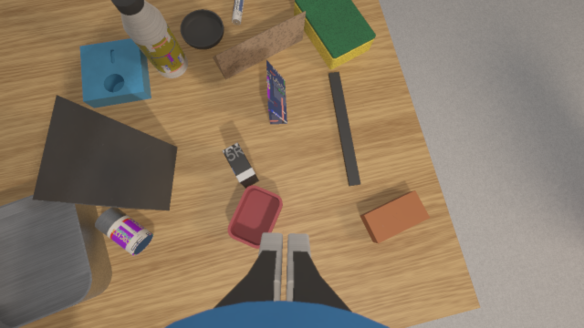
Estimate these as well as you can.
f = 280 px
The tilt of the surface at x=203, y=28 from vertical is 90°.
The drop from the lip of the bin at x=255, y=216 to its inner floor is 1 in.
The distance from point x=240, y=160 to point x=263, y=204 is 3 in.
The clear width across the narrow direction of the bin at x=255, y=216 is 2 in.
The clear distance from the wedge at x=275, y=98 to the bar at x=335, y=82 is 3 in.
